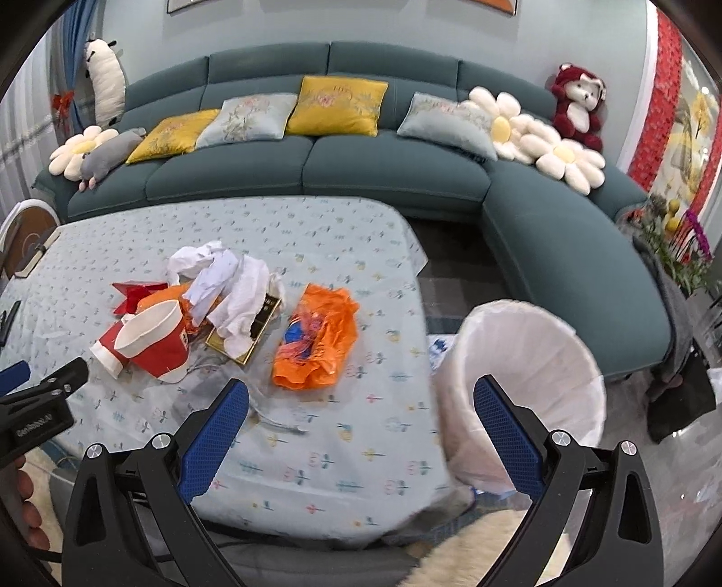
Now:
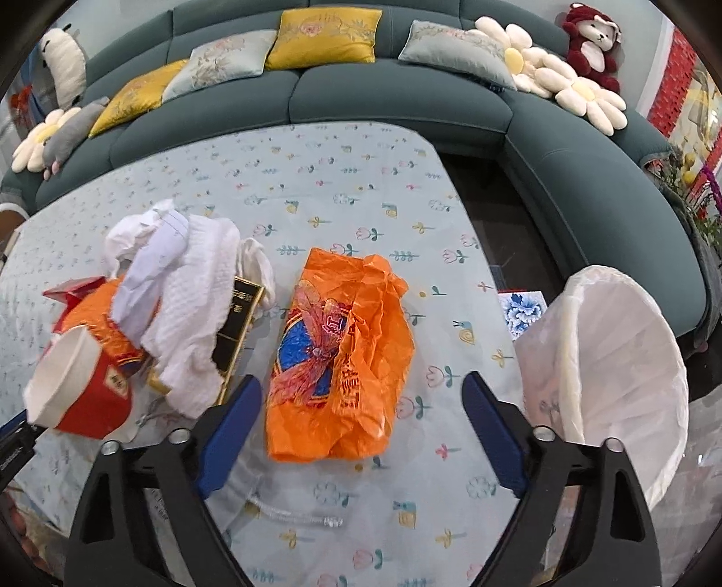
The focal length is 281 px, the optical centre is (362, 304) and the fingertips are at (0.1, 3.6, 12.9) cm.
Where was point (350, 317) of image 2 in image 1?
[325, 319]
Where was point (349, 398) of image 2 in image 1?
[318, 353]
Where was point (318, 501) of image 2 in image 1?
[294, 418]
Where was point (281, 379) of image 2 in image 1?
[284, 348]
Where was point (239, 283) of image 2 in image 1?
[267, 295]
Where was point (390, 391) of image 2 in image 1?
[341, 356]
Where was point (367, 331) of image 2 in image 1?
[334, 328]
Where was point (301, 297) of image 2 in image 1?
[300, 309]
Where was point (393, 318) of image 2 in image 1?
[349, 322]
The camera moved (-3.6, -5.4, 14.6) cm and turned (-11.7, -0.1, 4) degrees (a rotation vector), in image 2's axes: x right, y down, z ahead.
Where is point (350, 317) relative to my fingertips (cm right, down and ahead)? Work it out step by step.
In image 1: (325, 319)
Lens distortion: small
With the camera's turn undone = (325, 319) rotated by (11.7, 0.1, -4) degrees = (324, 264)
Parallax in y = 264 - 317 = -53 px
Pixels from centre = 264 - 304 = -40 px
Depth = (focal length · move down - pixels from centre · move ahead) / parallax = (281 · (-5.4) - (-40) · 14.6) / (-53) = (-1517.4 - (-584)) / (-53) = -933.4 / (-53) = 17.6 cm
Right of the camera = (x - centre x) · depth / focal length = (350 - 362) · 17.6 / 281 = -0.8 cm
Down from the camera = (y - centre y) · depth / focal length = (317 - 304) · 17.6 / 281 = 0.8 cm
From the fingertips = (right, down, depth) - fingertips = (-0.8, 0.8, 17.6) - (0.1, 3.6, 12.9) = (-0.9, -2.8, 4.7) cm
If I closed now, would that point be between the fingertips? no
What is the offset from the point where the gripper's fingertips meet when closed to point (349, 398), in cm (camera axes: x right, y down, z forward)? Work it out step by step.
In image 1: (318, 353)
Lens distortion: small
With the camera's turn undone = (318, 353) rotated by (11.7, 0.1, -4) degrees = (321, 298)
Parallax in y = 298 - 398 = -100 px
Pixels from centre = 298 - 304 = -6 px
Depth = (focal length · move down - pixels from centre · move ahead) / parallax = (281 · (-5.4) - (-6) · 14.6) / (-100) = (-1517.4 - (-87.6)) / (-100) = -1429.8 / (-100) = 14.3 cm
Right of the camera ≈ -0.7 cm
Down from the camera ≈ 5.0 cm
From the fingertips = (right, down, depth) - fingertips = (-0.7, 5.0, 14.3) - (0.1, 3.6, 12.9) = (-0.8, 1.4, 1.4) cm
If I closed now, would that point be between the fingertips? maybe
